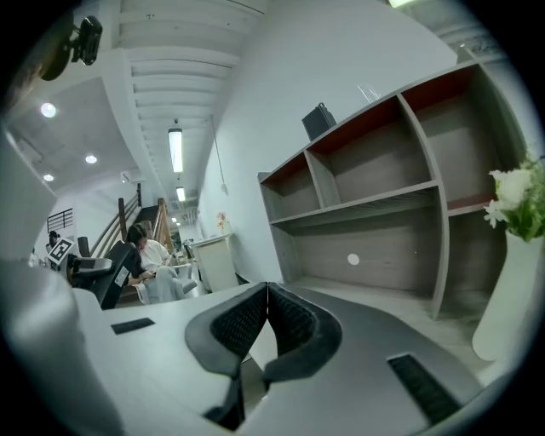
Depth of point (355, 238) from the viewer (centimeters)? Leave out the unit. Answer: 44.2
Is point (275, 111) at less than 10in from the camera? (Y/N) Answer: N
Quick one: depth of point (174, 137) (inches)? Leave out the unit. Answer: 53.6
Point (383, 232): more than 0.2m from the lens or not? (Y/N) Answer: Y
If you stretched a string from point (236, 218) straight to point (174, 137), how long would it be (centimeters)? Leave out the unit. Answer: 148.1
